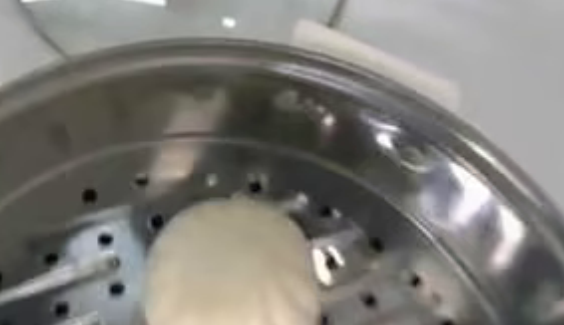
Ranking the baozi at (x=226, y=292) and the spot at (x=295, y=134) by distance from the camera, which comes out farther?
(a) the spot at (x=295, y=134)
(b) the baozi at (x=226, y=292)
(a) the spot at (x=295, y=134)
